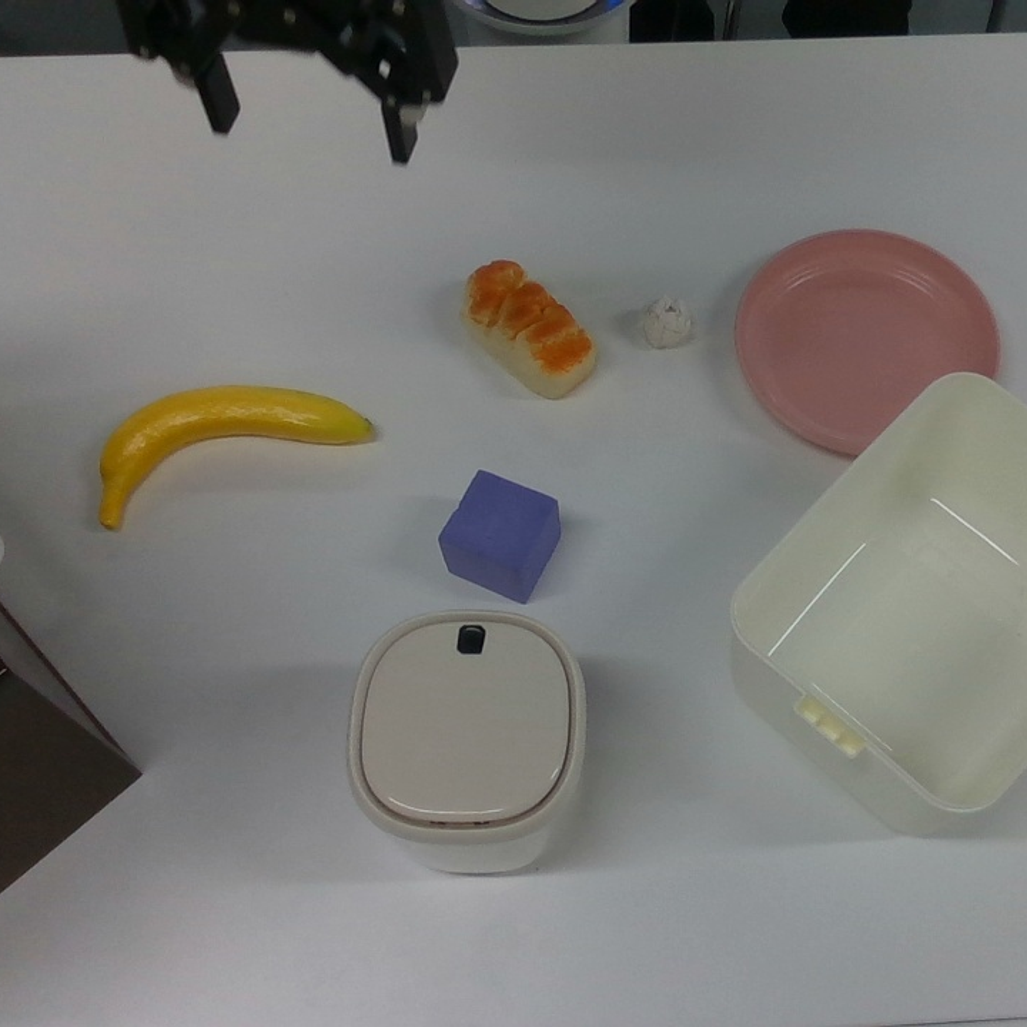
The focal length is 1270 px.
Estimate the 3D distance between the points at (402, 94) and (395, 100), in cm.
0.5
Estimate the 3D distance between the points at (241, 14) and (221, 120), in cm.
8.5
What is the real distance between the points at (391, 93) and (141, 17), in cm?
11.6
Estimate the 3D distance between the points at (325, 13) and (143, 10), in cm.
9.0
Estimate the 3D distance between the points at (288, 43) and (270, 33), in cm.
0.9
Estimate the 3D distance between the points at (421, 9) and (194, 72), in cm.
12.6
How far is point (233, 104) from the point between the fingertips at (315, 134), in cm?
4.4
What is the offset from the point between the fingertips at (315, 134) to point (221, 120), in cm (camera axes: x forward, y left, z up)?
-0.8, 4.5, 0.5
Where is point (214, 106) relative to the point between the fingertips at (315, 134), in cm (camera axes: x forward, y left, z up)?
-1.8, 4.5, 0.9
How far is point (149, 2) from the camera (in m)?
0.573
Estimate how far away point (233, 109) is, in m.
0.639
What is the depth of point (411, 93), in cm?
59.1
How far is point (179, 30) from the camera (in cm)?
59.8
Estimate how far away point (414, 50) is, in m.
0.561
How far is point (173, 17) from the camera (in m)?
0.601
